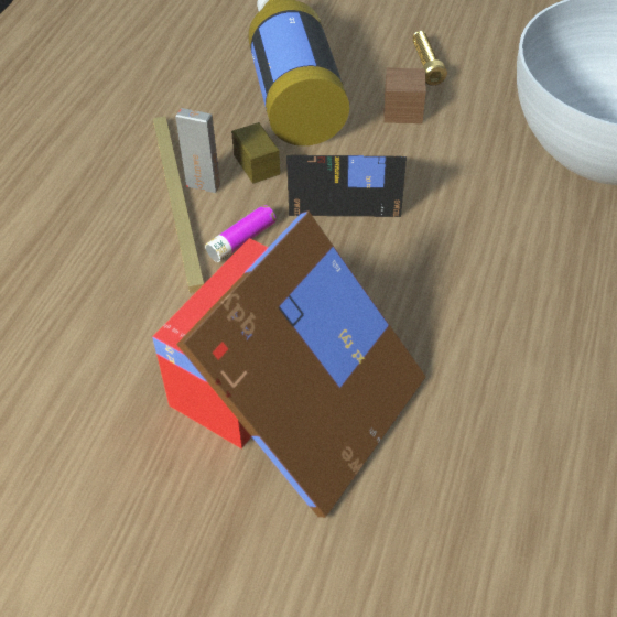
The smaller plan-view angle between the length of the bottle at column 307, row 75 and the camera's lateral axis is 79°.
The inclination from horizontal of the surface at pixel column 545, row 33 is 82°.
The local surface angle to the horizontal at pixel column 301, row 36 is 9°.
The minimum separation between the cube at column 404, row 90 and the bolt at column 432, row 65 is 16 millimeters.
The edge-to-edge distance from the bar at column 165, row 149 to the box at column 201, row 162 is 4 millimeters.
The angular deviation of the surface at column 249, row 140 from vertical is 89°.
